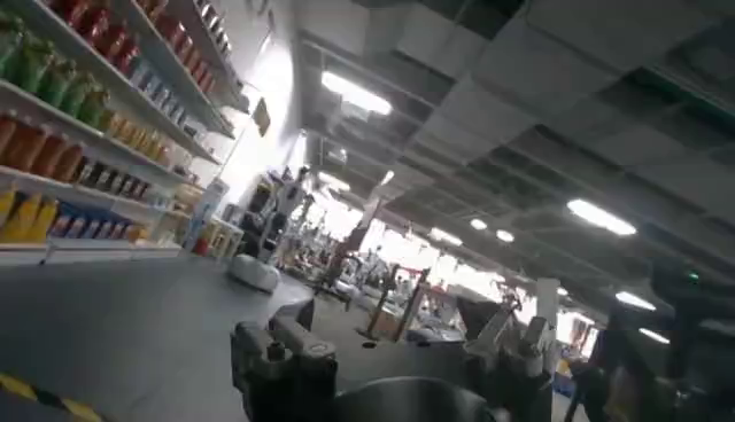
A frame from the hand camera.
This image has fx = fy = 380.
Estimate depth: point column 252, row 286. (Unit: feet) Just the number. 17.3
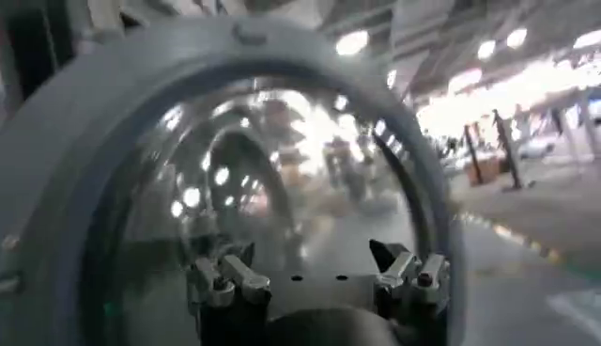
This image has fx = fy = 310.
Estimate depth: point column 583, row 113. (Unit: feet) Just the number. 13.8
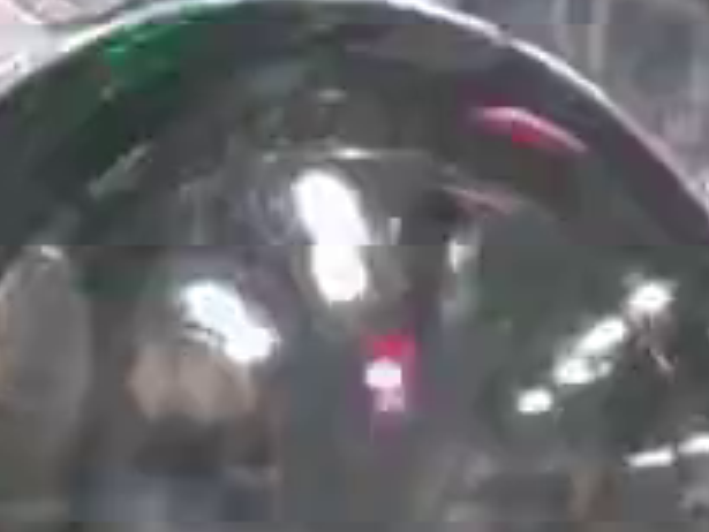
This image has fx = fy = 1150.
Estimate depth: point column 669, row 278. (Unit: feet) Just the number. 1.6
